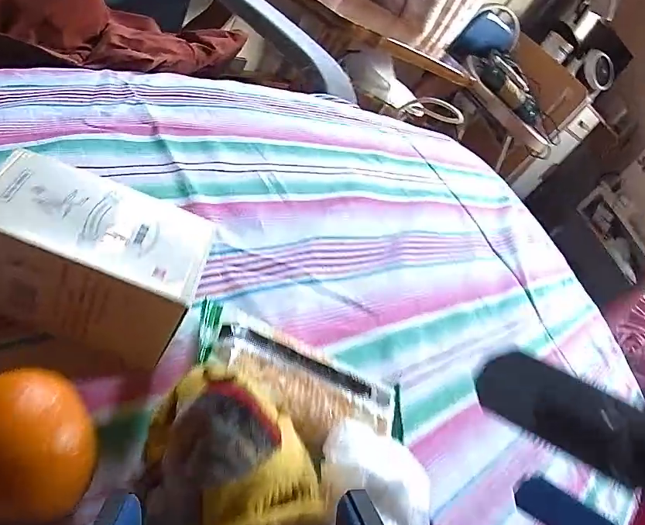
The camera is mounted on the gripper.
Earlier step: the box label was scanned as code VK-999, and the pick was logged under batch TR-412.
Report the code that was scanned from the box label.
The code scanned from the box label was VK-999.
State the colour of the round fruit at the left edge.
Orange.
What is the distance between the camera and the spot near (248, 483)?
approx. 135 mm
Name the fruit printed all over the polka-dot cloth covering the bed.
No fruit; the cloth is striped.
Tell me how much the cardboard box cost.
Can't tell from the photo.
